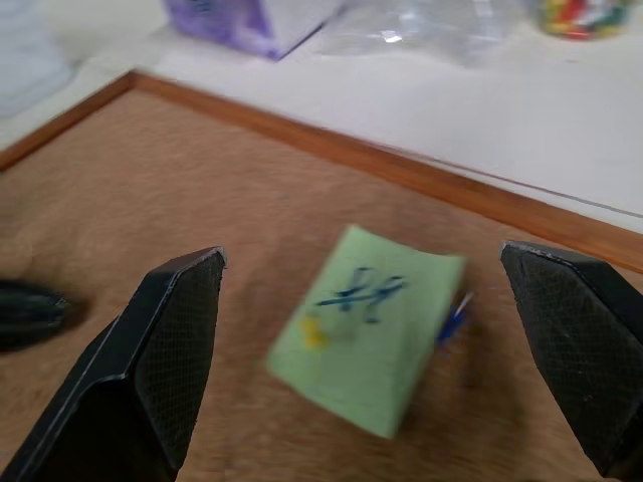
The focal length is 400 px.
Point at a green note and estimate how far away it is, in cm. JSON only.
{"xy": [354, 348], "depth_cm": 14.3}
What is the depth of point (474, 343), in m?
0.139
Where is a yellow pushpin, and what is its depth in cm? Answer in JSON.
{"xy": [315, 338], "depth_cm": 14.7}
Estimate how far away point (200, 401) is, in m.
0.078
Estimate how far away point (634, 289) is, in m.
0.068
